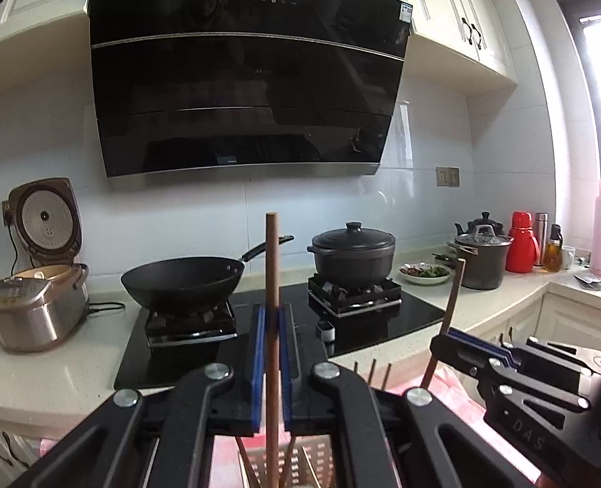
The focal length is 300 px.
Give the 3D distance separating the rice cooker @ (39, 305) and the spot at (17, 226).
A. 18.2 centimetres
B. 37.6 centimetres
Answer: B
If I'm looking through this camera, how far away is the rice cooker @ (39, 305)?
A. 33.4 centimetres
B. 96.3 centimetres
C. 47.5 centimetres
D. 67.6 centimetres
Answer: C
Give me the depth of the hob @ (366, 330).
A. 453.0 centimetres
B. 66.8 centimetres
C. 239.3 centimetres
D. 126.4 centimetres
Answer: B
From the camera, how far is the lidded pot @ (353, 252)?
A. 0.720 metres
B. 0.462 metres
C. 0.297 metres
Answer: A
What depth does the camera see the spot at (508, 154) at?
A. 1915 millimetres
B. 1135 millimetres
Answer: B
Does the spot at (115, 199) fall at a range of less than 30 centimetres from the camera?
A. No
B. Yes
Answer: A
